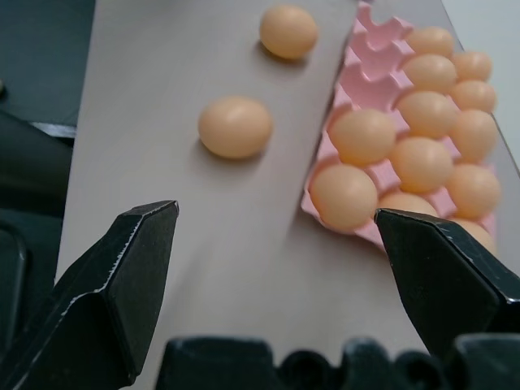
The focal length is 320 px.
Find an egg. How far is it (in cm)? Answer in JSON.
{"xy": [236, 123], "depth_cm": 19.5}
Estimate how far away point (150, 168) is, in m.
0.200
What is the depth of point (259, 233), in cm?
20.2
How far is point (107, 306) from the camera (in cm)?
5.6
